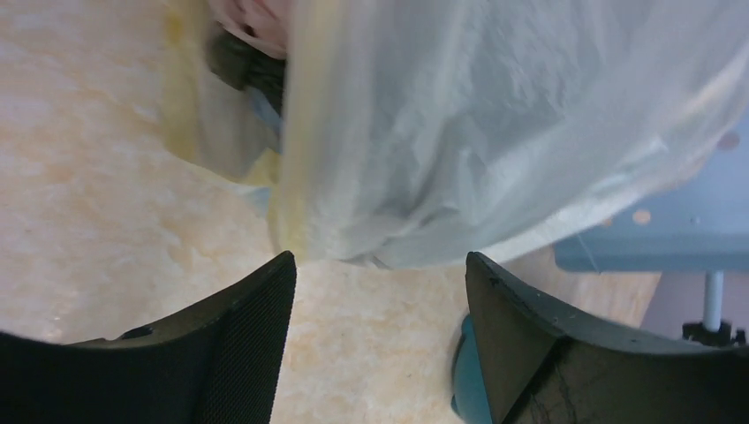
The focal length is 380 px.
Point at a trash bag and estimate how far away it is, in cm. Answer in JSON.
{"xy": [490, 118], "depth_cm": 17.5}
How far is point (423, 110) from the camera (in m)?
0.172
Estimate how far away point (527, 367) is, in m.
0.086
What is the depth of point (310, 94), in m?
0.171
